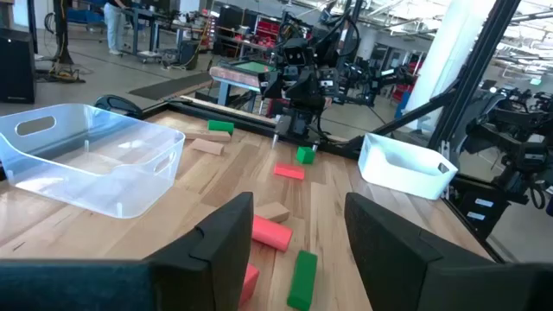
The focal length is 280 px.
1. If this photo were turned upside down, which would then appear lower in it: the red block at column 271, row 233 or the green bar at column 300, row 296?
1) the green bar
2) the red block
2
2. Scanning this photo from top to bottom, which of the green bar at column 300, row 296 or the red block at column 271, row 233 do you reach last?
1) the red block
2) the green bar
2
